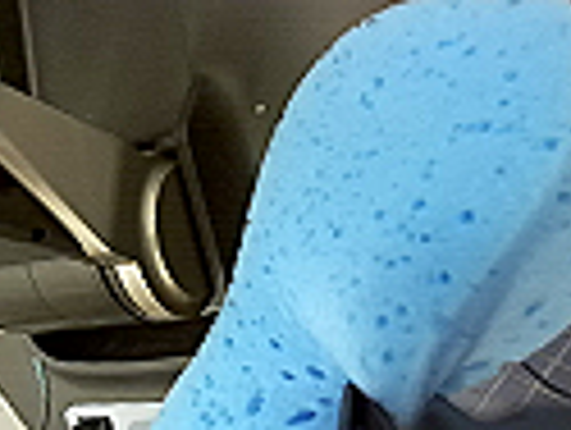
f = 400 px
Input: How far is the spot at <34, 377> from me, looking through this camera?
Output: ~42.2 cm
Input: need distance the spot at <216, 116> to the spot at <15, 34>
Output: ~24.1 cm
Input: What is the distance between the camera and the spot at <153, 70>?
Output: ~36.6 cm
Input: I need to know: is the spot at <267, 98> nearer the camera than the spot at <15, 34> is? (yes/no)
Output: yes
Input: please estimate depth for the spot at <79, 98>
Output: ~39.1 cm
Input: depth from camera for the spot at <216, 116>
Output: ~31.2 cm
